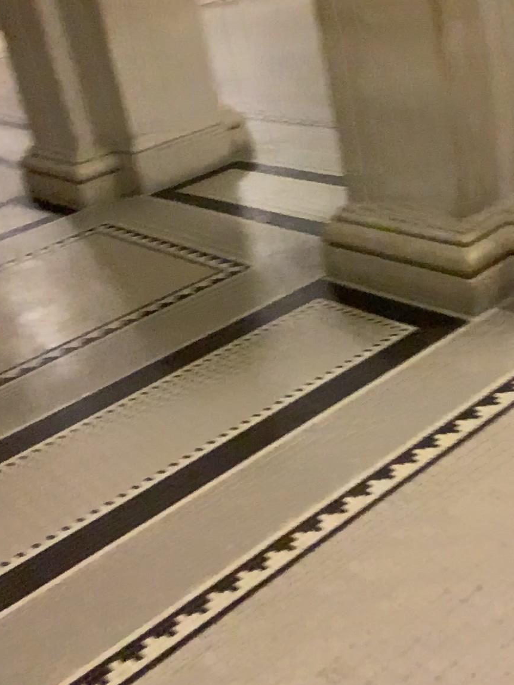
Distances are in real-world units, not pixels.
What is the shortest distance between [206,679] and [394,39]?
1982 mm

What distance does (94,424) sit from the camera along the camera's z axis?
2.88 m

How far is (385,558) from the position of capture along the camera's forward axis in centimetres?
207

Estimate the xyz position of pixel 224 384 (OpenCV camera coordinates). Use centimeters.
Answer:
(-10, 13, 293)

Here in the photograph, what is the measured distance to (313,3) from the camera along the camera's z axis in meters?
2.92

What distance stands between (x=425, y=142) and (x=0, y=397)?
1.60 meters

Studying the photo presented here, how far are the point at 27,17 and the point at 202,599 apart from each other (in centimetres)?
353

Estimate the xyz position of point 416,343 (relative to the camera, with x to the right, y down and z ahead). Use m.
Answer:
(0.49, 0.01, 2.91)

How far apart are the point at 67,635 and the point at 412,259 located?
1.61 metres

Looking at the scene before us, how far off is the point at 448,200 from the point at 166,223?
1761mm

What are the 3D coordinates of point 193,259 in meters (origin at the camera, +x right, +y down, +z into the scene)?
(-0.26, -0.35, 3.94)

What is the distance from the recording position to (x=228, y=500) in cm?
239

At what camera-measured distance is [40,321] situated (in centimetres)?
367

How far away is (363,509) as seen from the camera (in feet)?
7.34

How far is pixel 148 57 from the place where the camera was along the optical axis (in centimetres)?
489

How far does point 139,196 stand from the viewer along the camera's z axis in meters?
4.94

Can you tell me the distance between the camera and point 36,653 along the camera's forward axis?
204 centimetres
